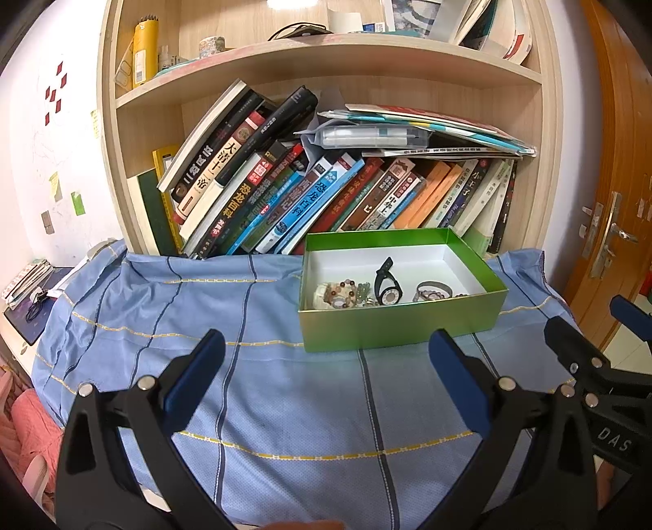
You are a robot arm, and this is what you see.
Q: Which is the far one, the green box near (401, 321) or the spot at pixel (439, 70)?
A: the spot at pixel (439, 70)
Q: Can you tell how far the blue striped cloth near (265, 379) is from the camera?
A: 27.3 cm
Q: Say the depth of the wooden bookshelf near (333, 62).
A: 34.5 cm
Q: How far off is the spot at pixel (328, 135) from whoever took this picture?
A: 35.0 cm
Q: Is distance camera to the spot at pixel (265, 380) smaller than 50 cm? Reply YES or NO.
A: YES
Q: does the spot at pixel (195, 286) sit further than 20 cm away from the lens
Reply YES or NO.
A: YES
